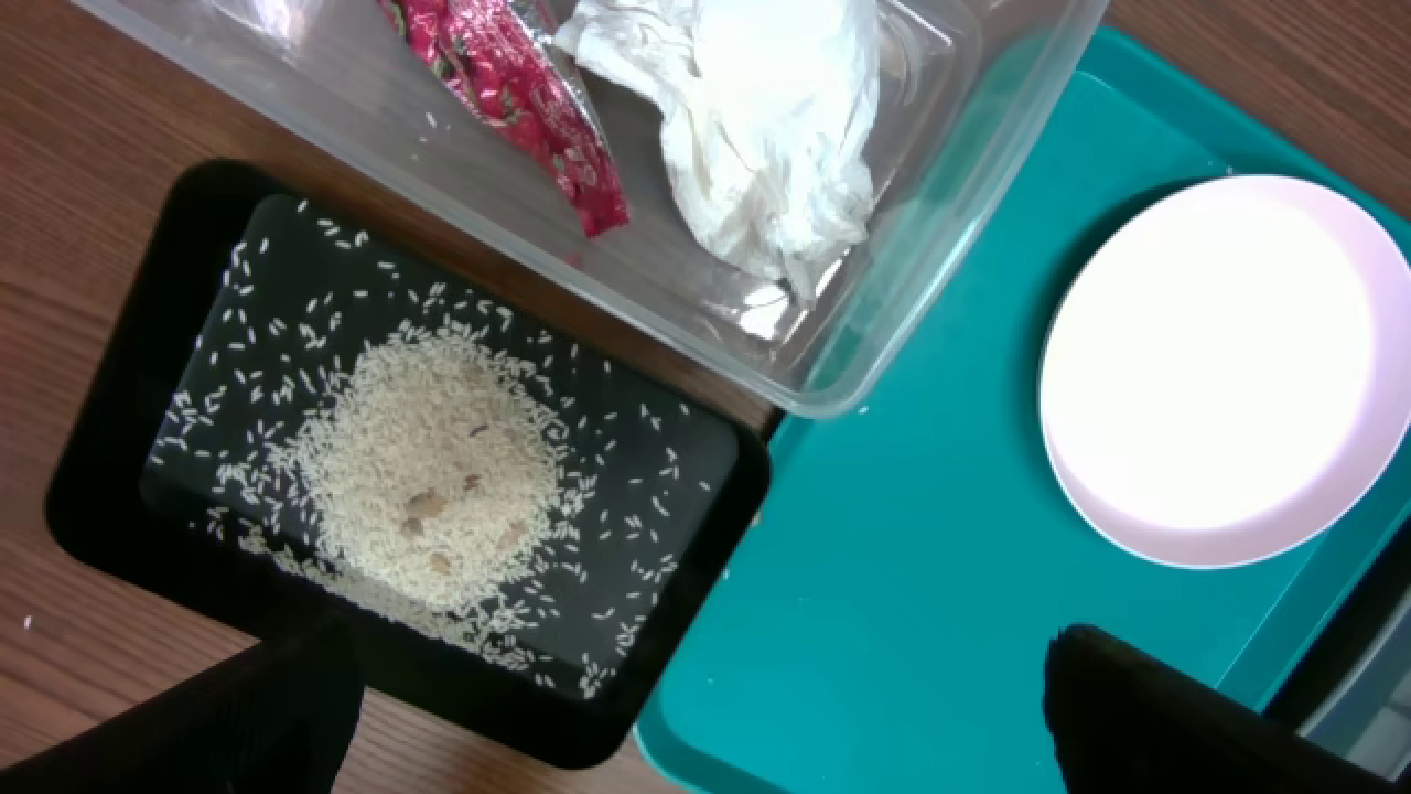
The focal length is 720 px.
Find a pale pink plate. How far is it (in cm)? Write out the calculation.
Location: (1224, 365)
Edges: (1224, 177), (1224, 567)
Span in pixels = 567 - 177 = 390 px
Physical span ≈ 19.4 cm
Distance = focal length · physical span / span in pixels = 720 · 19.4 / 390 = 35.8 cm
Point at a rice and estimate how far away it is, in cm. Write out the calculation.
Location: (431, 466)
Edges: (360, 571), (509, 371)
Span in pixels = √((509 - 360)² + (571 - 371)²) = 249 px
Physical span ≈ 12.6 cm
Distance = focal length · physical span / span in pixels = 720 · 12.6 / 249 = 36.4 cm
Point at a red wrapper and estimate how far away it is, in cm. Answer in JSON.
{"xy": [519, 100], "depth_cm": 28.6}
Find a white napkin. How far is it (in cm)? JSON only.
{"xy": [761, 111], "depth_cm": 28.6}
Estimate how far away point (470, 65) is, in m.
0.28
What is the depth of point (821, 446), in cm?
35.2
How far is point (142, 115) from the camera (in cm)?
31.5
